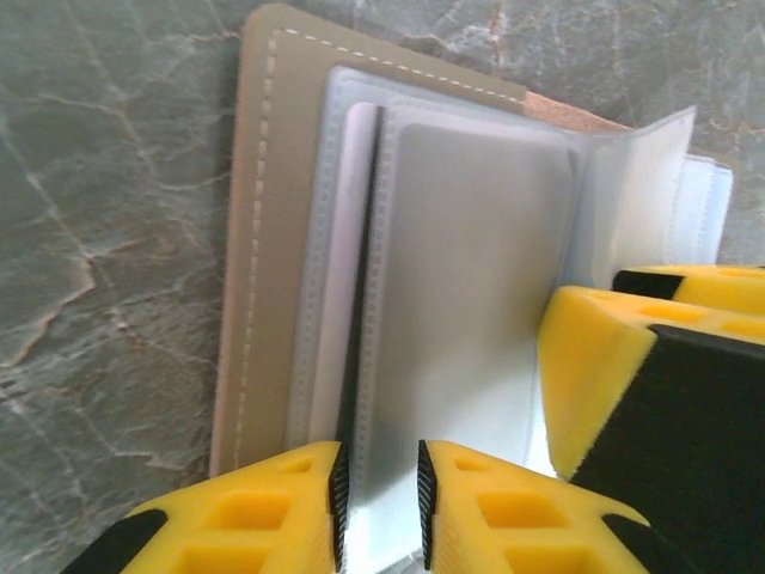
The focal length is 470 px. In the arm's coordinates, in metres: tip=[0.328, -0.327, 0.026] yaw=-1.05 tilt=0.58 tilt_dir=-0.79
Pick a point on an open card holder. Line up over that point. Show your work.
Open card holder: pixel (257, 239)
Going straight down, the gripper lands at: (377, 456)
Gap right in the image: about -0.018 m
Gap up in the image: about 0.046 m
Image right, in the arm's axes = (cos(yaw), sin(yaw)) = (cos(-1.05), sin(-1.05)) = (0.498, -0.867)
Image up, in the arm's axes = (-sin(yaw), cos(yaw)) = (0.867, 0.498)
Move = gap right * image right + gap up * image up = -0.018 * (0.498, -0.867) + 0.046 * (0.867, 0.498) = (0.031, 0.039) m
Target = tip + move = (0.328, -0.327) + (0.031, 0.039) = (0.359, -0.288) m
Length of the move = sqrt(0.031^2 + 0.039^2) = 0.050 m
Lined up to begin with (within 0.02 m)? 0.050 >= 0.02, so no
